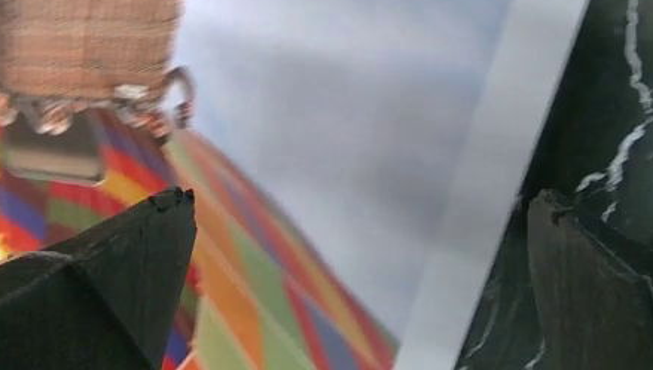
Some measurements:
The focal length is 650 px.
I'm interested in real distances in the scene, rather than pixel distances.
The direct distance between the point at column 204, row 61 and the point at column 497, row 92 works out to 8.5cm.
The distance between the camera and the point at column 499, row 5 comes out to 15.5cm.
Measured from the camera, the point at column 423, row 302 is 19.1cm away.
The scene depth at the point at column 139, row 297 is 12.1cm.
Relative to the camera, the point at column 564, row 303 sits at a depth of 11.7cm.
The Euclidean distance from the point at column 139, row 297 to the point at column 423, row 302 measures 9.4cm.
